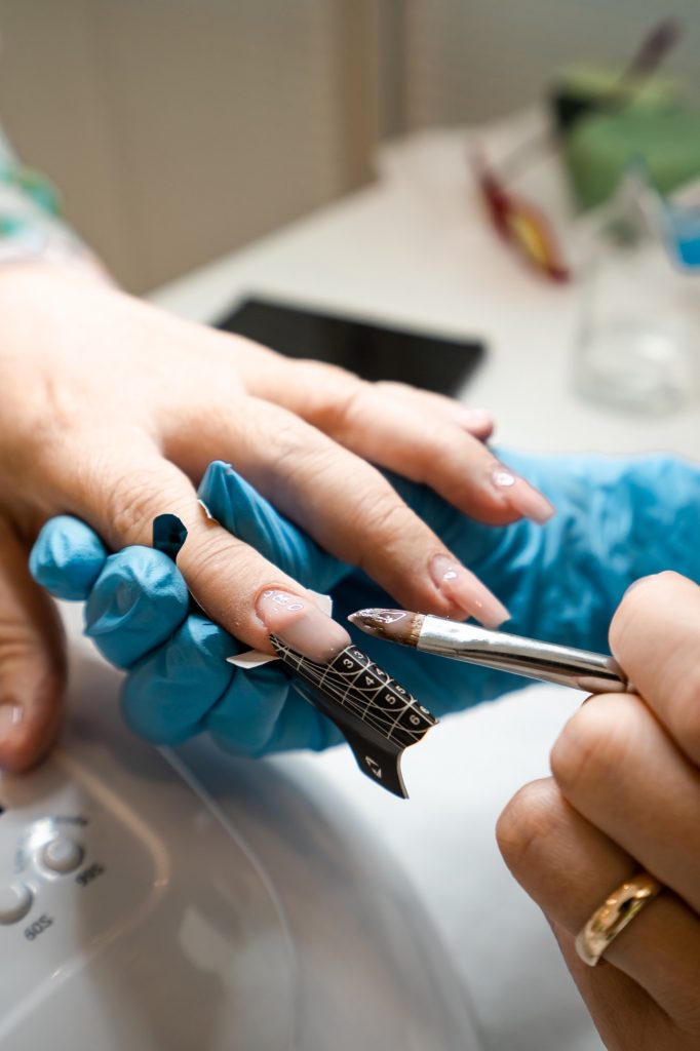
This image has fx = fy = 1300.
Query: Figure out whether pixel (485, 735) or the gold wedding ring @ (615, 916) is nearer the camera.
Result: The gold wedding ring @ (615, 916)
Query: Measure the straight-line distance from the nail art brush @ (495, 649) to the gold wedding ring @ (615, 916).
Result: 5.0 cm
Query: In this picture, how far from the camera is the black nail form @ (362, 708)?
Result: 23.6 cm
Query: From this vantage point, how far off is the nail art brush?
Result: 22.6 cm
